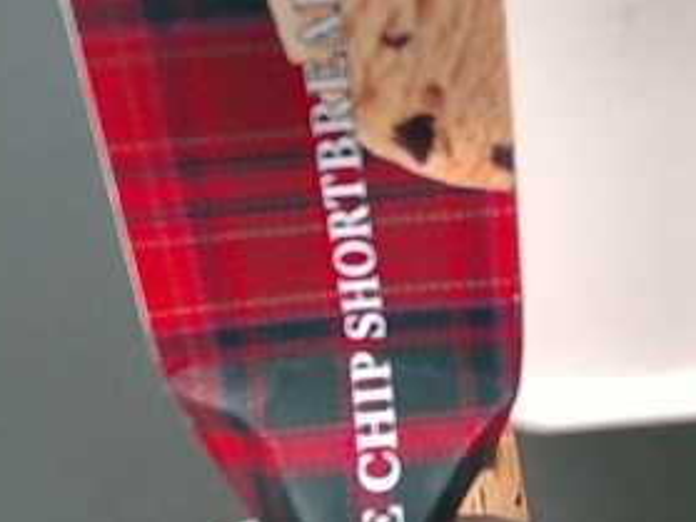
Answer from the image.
i need the depth for the box @ x=323, y=263
Give it in m.
0.104 m.
Depth reading at the point at x=203, y=116? Give it in m.
0.098 m.
How far off is the point at x=682, y=398 from whoever took this picture? Give it in m.
0.330 m.
Quick one: the point at x=607, y=18 or the point at x=230, y=86, which is farther out from the camera?
The point at x=607, y=18.
